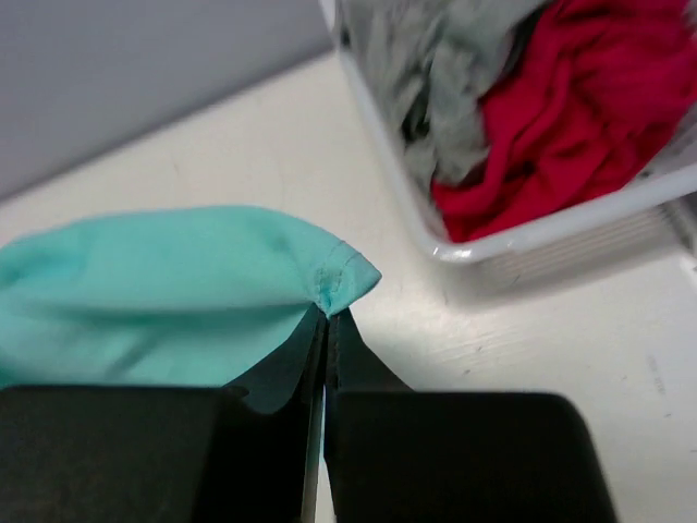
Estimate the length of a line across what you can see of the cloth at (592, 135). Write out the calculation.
True span ≈ 13.4 cm
Edge pixels: (508, 78), (641, 169)
Span in the image = √((641 − 508)² + (169 − 78)²) = 161 px
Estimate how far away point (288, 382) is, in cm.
8.0
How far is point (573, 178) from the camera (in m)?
0.347
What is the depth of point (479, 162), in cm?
34.4
